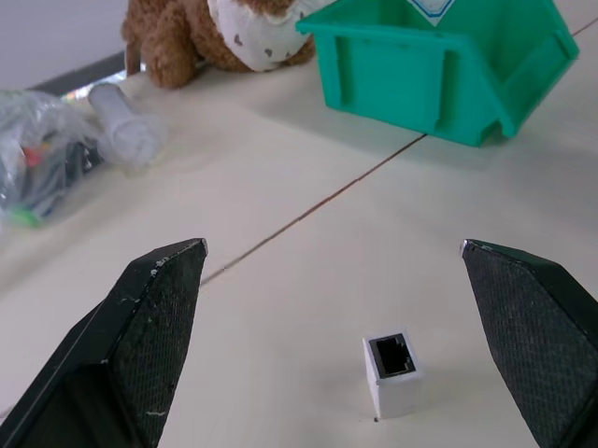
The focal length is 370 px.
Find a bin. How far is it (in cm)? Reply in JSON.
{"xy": [470, 75], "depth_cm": 22.6}
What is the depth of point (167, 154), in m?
0.332
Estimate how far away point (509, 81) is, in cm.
25.2
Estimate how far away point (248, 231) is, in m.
0.244
